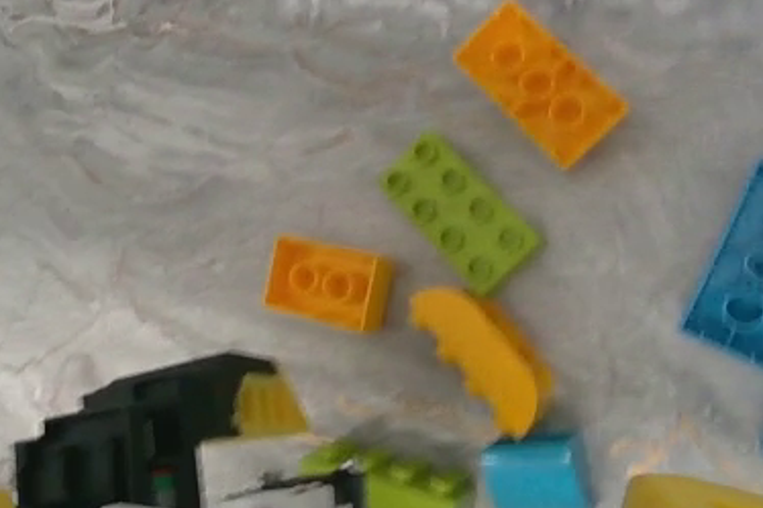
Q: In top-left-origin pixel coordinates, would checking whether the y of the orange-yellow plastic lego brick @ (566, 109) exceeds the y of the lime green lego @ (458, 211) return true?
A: no
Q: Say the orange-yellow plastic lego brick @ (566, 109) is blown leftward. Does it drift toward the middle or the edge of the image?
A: the middle
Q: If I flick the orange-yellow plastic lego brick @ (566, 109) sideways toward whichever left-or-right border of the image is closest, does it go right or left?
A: right
